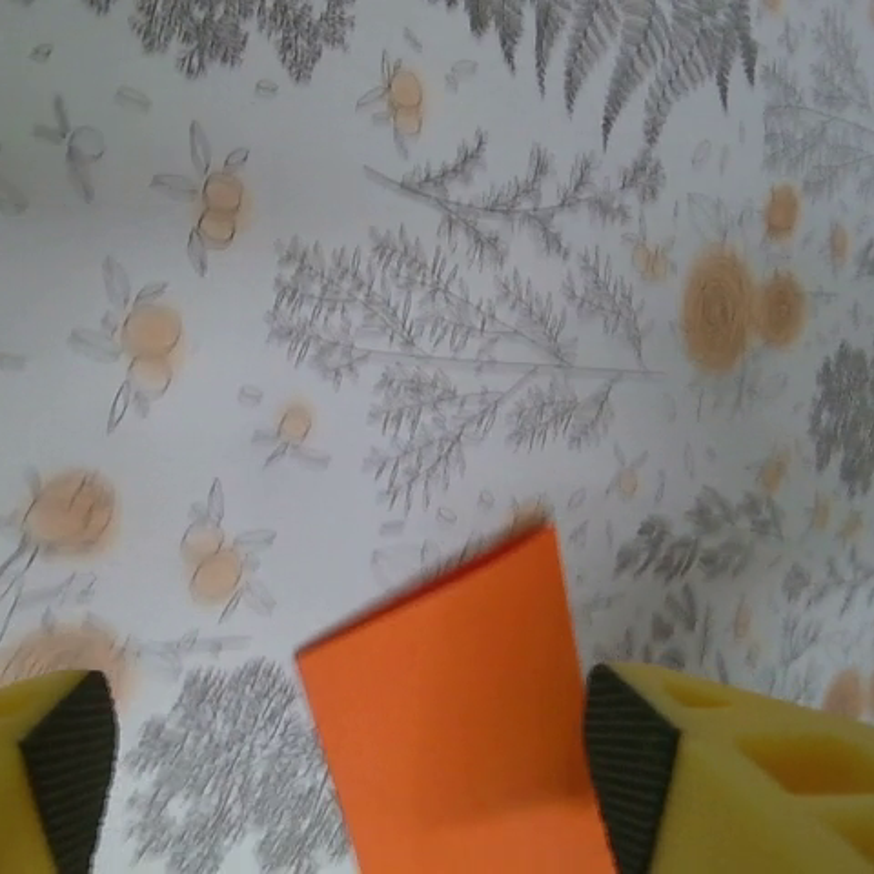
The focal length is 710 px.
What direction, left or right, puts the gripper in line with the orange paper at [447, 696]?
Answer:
right
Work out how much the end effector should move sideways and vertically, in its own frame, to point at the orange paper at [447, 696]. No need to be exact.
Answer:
right by 32 millimetres; down by 93 millimetres
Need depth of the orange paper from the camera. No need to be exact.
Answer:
about 216 millimetres
